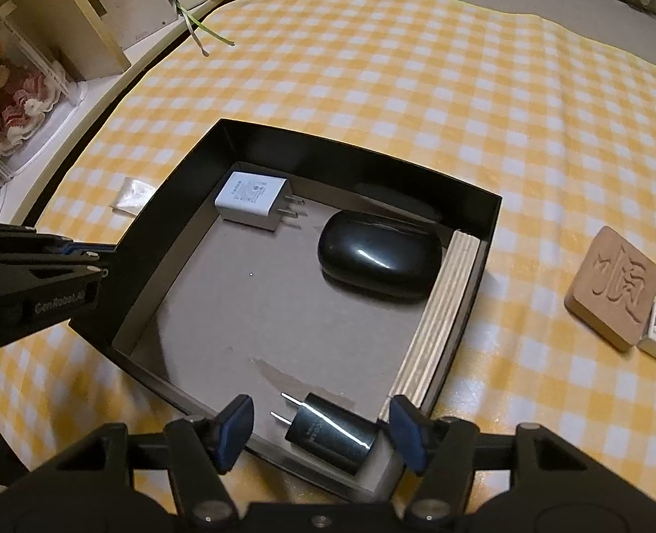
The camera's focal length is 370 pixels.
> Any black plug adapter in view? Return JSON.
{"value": true}
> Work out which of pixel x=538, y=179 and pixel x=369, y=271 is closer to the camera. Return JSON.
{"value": "pixel x=369, y=271"}
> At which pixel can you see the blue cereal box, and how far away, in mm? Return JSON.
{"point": null, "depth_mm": null}
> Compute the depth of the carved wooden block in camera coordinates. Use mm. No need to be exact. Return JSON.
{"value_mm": 205}
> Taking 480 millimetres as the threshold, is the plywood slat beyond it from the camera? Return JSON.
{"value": false}
